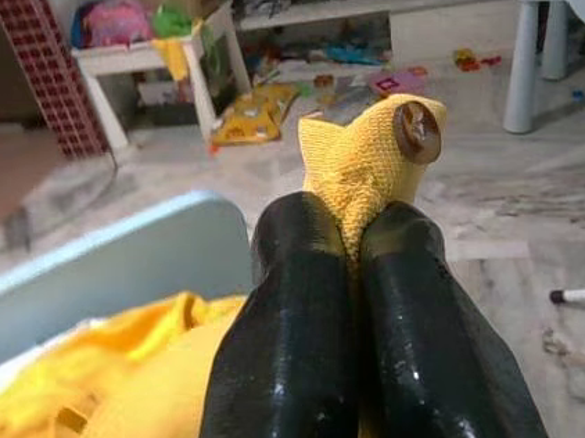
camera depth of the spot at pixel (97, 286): 46.4cm
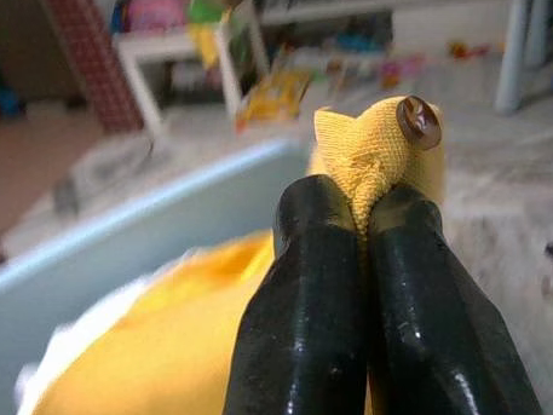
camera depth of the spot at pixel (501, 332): 6.0cm
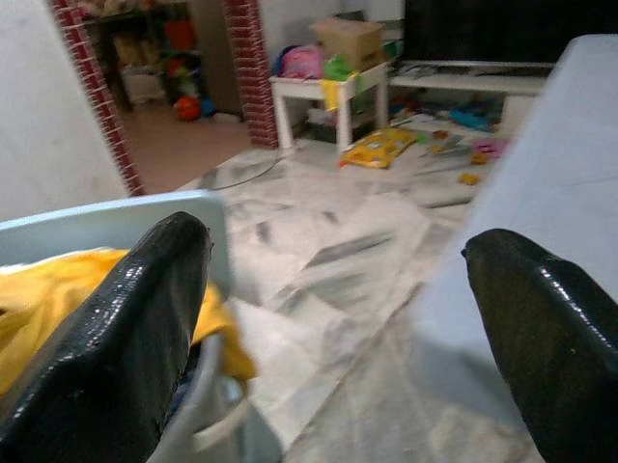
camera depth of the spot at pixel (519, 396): 8.1cm
